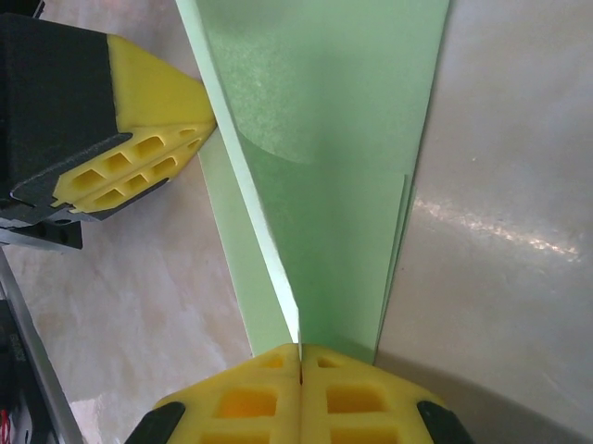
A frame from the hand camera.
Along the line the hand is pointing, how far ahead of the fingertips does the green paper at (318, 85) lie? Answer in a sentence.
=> In the gripper's forward direction, the gap from the tips to the green paper at (318, 85) measures 49mm.
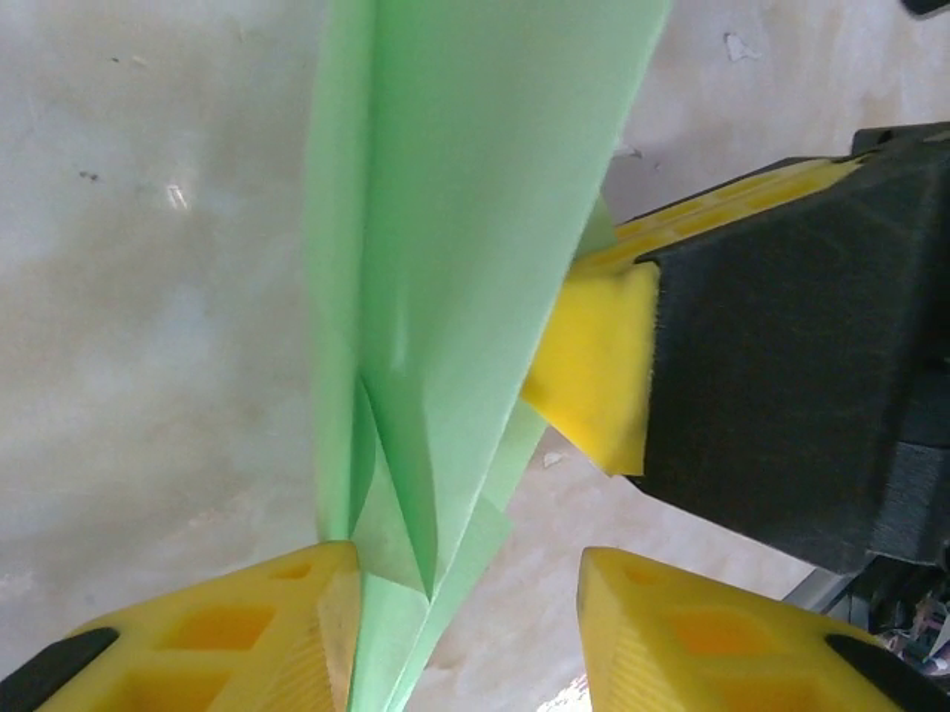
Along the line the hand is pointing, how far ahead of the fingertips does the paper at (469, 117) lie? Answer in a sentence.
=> In the gripper's forward direction, the gap from the tips to the paper at (469, 117) measures 18mm.
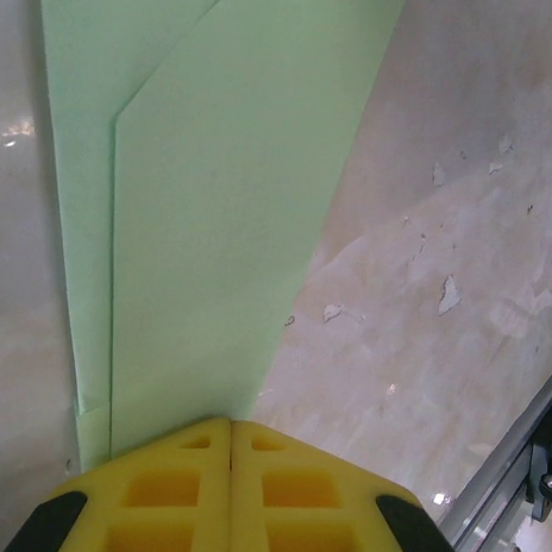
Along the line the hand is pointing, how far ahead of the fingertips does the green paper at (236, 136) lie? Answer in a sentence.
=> In the gripper's forward direction, the gap from the tips to the green paper at (236, 136) measures 13mm.
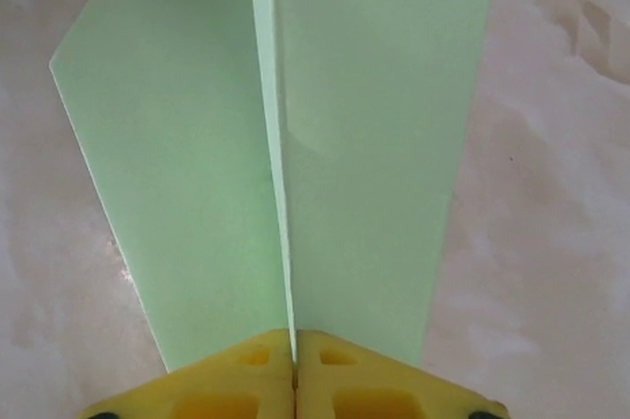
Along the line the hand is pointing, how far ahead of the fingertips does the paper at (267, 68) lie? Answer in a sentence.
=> In the gripper's forward direction, the gap from the tips to the paper at (267, 68) measures 56mm.
